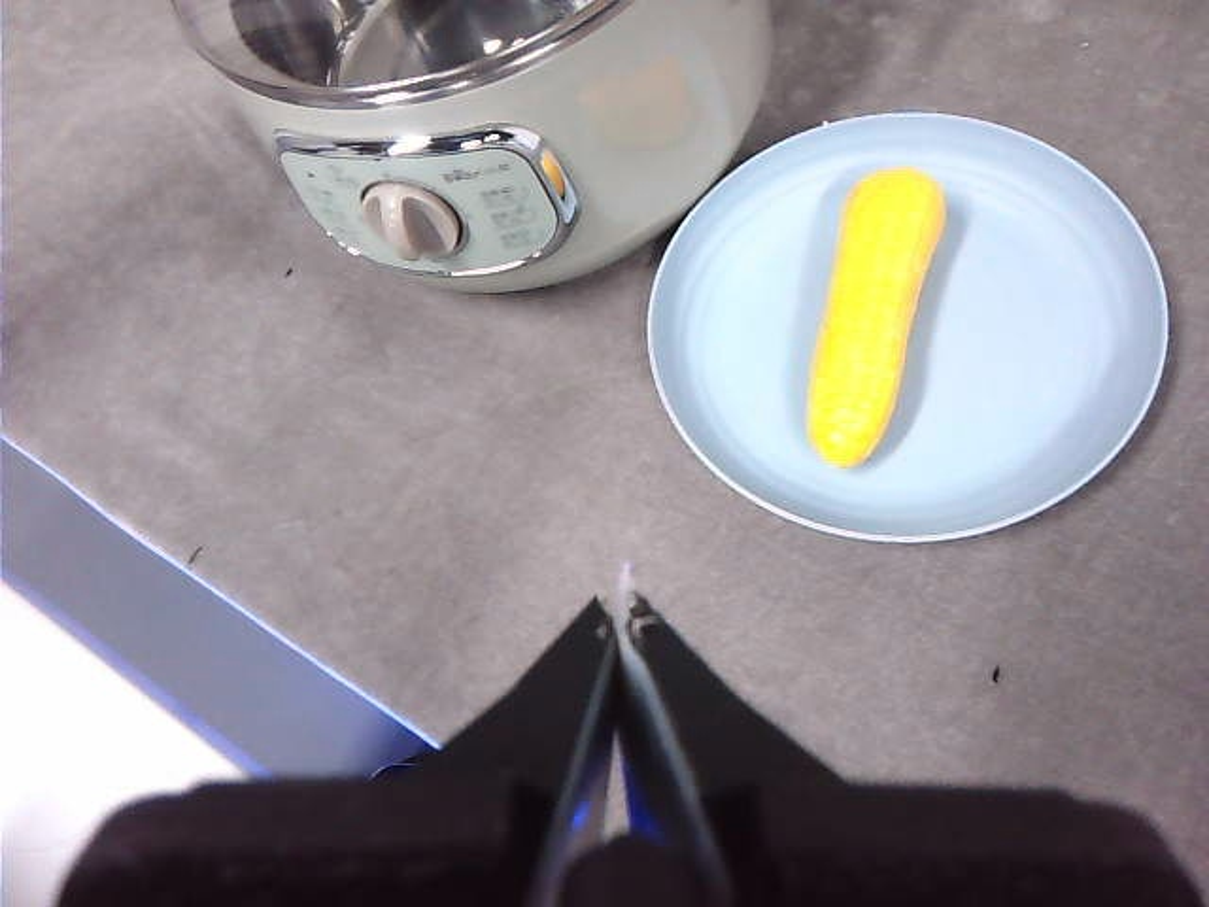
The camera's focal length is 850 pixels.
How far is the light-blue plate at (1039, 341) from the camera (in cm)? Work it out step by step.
Actual size ~ 20.0 cm
Edges: (648, 327), (1166, 327)
Size in the image = 1166 - 648 = 518 px
Distance from the camera = focal length * actual size / size in the image = 850 * 20.0 / 518 = 32.8 cm
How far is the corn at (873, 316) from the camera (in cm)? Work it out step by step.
Actual size ~ 3.3 cm
Edges: (828, 304), (910, 327)
Size in the image = sqrt((910 - 828)**2 + (327 - 304)**2) = 85 px
Distance from the camera = focal length * actual size / size in the image = 850 * 3.3 / 85 = 33.0 cm
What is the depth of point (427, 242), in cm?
35.0
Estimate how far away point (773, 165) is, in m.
0.394
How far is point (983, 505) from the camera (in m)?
0.325
